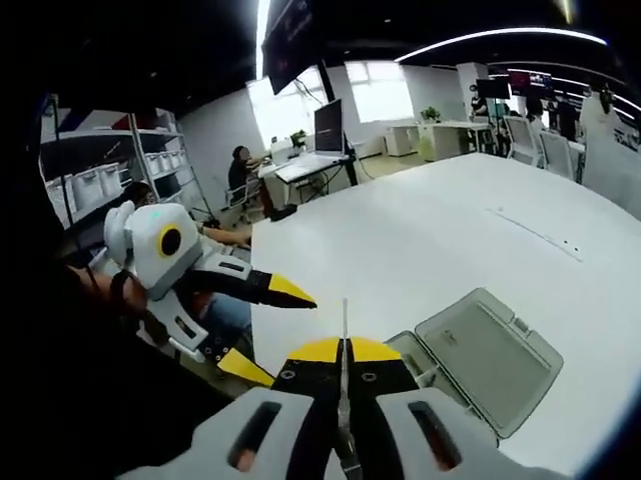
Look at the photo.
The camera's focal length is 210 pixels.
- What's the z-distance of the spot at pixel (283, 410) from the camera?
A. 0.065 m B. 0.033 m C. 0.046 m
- C
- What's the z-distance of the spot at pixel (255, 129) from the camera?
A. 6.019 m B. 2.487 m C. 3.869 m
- C
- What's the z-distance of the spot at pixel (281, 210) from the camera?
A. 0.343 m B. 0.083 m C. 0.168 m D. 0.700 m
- D
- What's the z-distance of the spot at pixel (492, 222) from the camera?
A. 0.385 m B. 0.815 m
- A
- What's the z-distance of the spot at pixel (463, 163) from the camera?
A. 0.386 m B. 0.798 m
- B
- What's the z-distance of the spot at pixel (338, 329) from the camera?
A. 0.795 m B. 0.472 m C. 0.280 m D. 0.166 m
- C
